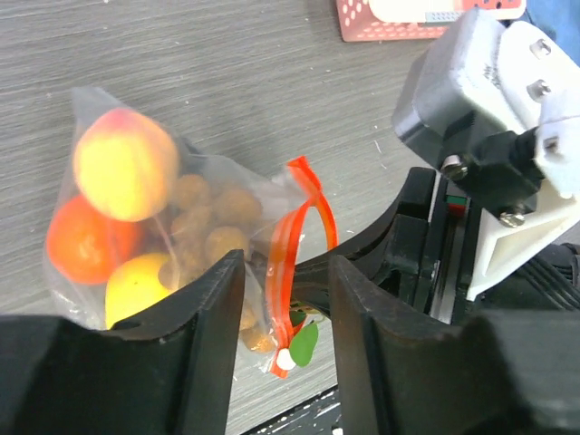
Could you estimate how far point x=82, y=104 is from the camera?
35.2cm.

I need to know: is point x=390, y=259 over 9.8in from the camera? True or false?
False.

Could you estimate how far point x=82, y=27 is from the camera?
35.0cm.

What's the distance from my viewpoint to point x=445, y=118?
8.6cm.

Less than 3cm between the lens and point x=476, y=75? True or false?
False.

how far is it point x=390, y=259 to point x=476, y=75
6.4cm.

